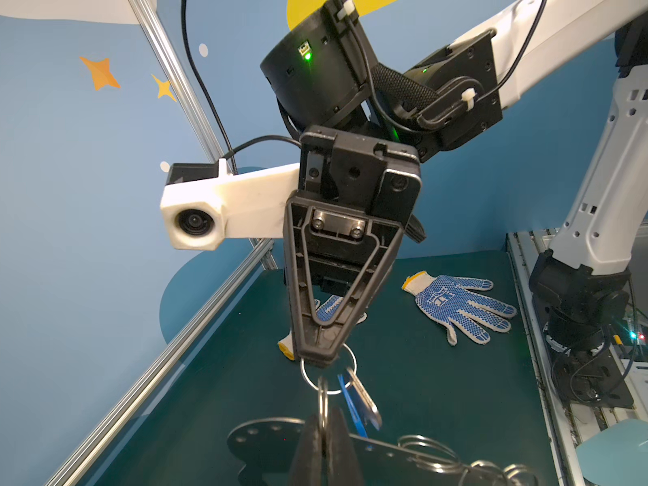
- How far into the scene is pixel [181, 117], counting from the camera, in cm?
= 73.6
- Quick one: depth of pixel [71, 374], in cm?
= 47.3
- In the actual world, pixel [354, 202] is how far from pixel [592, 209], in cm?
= 32.9
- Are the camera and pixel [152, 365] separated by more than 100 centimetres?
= no
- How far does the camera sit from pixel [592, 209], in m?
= 0.316
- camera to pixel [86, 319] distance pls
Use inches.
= 19.9
